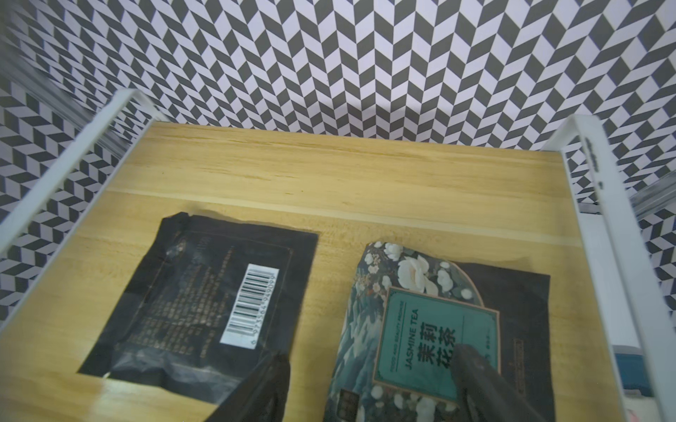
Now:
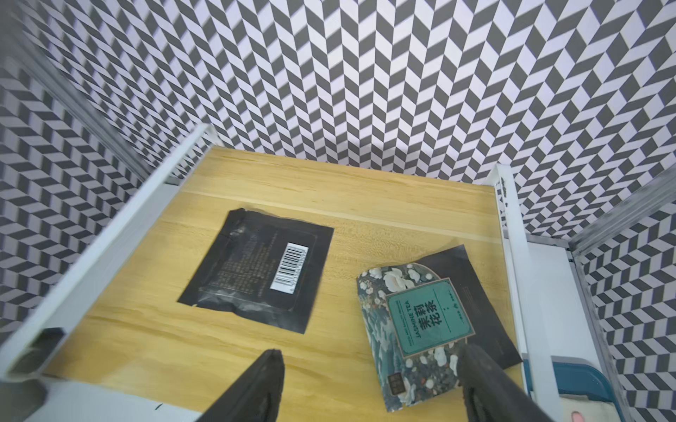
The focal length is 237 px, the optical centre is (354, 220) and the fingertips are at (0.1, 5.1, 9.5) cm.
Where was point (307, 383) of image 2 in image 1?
out of view
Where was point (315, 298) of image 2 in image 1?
[291, 354]
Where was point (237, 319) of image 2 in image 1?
[169, 396]
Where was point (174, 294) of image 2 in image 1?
[83, 353]
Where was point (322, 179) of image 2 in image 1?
[301, 158]
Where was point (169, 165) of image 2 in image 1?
[69, 158]
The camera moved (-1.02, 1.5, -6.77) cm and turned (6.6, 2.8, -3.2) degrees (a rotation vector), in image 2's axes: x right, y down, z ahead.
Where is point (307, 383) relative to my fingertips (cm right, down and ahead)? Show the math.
Same point in image 1: out of view, so can't triangulate
Estimated depth ≈ 13.7 cm
Right of the camera ≈ -2.8 cm
Down from the camera ≈ 8.9 cm
From the fingertips = (right, down, depth) − fingertips = (-2.8, 8.9, 13.7) − (0.1, 5.1, 9.5) = (-2.9, 3.8, 4.2) cm
Between the fingers? no
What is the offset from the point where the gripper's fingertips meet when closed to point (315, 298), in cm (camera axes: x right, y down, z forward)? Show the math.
Same point in image 1: (291, 354)
Lens distortion: small
Corrected for the turn = (291, 354) rotated by (-6.6, -2.8, 3.2) degrees = (264, 391)
Parallax in y = 391 − 298 = 93 px
Pixels from centre = 391 − 220 = 171 px
Depth = (focal length × move down − pixels from centre × move ahead) ÷ parallax = (237 × 1.5 − 171 × (-6.77)) ÷ 93 = (355.5 − (-1157.67)) ÷ 93 = 1513.17 ÷ 93 = 16.3 cm
Right of the camera ≈ -2.7 cm
Down from the camera ≈ 5.0 cm
From the fingertips = (right, down, depth) − fingertips = (-2.7, 5.0, 16.3) − (0.1, 5.1, 9.5) = (-2.8, -0.1, 6.8) cm
Between the fingers? no
